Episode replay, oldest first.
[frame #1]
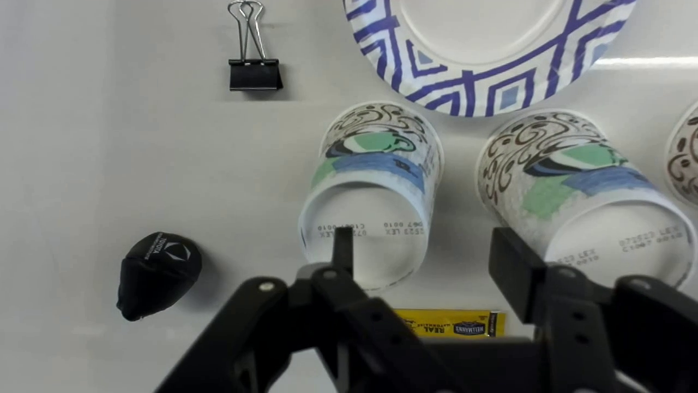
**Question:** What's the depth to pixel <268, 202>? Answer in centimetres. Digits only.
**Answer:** 31.2

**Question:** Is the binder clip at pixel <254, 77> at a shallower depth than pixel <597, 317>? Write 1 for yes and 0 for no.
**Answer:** 0

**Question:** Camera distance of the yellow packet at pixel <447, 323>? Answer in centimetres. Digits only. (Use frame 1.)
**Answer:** 32.7

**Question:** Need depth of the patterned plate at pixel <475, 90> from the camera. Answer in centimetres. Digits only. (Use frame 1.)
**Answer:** 23.0

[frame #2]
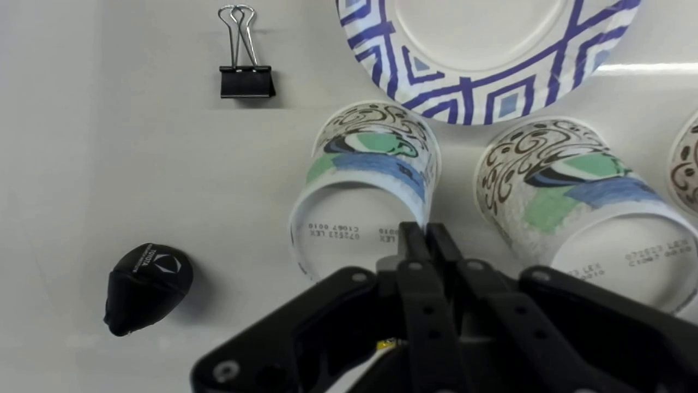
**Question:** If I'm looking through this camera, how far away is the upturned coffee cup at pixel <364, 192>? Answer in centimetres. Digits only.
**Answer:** 16.3

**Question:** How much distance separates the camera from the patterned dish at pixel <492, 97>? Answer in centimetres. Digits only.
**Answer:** 22.1

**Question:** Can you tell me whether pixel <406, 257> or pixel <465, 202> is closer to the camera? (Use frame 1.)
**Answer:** pixel <406, 257>

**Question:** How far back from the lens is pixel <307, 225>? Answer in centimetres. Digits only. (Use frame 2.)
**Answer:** 17.3

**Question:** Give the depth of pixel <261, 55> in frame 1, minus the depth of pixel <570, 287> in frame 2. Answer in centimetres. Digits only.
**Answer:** 15.0

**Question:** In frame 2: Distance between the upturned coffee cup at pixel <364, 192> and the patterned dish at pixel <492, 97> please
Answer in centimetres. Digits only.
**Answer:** 10.7

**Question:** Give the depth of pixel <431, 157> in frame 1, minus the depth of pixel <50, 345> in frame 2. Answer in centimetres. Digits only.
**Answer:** -15.7

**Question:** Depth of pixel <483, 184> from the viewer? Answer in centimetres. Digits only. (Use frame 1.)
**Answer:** 26.9

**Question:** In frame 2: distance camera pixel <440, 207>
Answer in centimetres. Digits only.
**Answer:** 28.2

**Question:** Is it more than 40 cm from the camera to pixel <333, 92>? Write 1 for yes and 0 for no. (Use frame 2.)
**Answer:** 0

